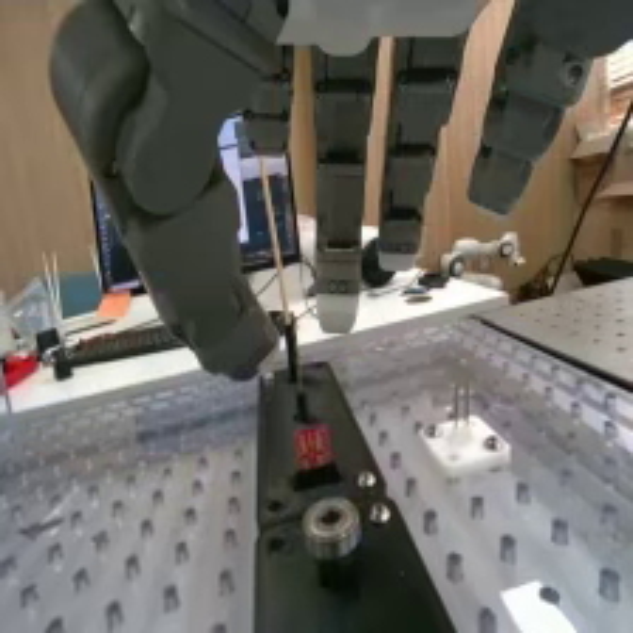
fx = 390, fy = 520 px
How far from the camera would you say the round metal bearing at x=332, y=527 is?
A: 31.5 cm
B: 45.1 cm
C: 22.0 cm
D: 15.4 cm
D

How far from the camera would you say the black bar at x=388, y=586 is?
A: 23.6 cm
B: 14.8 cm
B

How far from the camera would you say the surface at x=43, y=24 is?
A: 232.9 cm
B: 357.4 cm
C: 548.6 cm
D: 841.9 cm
A

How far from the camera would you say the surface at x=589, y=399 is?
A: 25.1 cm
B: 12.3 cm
A

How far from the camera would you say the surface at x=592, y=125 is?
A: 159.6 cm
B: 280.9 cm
B

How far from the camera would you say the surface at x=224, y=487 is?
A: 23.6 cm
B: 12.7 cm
A

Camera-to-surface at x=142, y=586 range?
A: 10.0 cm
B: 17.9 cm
B

